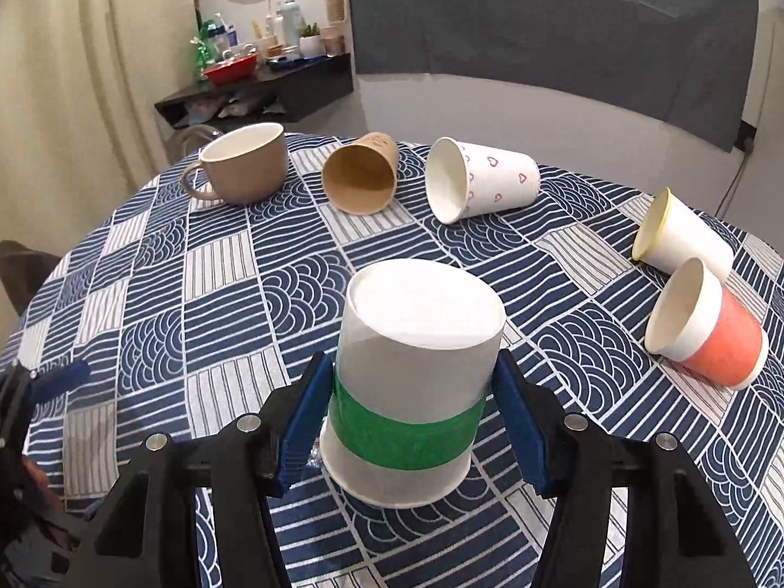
### Tell me if the heart-printed cup near 482,180 is wider than 0.1 meters.
no

### the brown paper cup near 361,181 vs the yellow-rimmed cup near 682,237, which is further away
The farther one is the brown paper cup.

### How far off is the heart-printed cup near 482,180 from the beige mug near 243,164 (meters)?
roughly 0.228 meters

